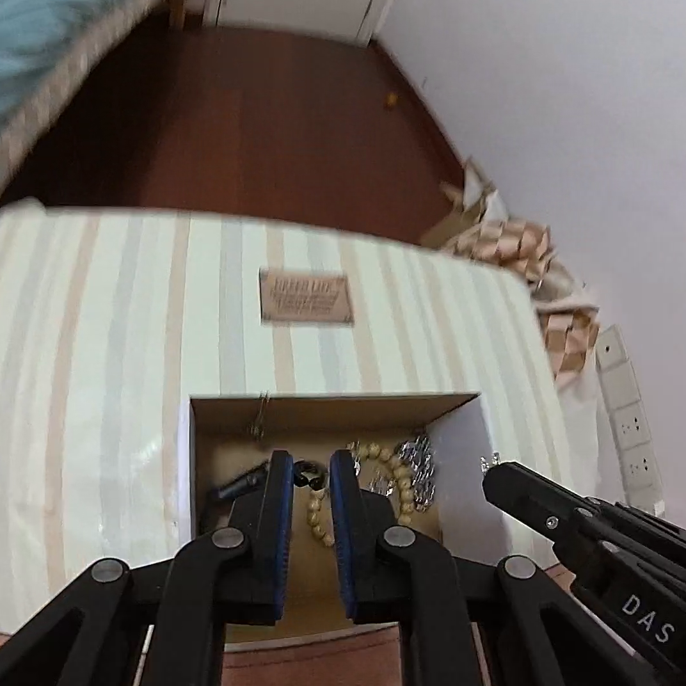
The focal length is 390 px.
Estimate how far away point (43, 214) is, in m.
0.284
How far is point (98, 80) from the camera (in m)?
1.068
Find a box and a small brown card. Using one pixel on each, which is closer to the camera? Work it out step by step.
Box: at (310, 428), depth ≈ 24.8 cm
Small brown card: at (292, 298), depth ≈ 30.8 cm
Depths: 24.8 < 30.8
Answer: box
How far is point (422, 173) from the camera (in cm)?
120.7
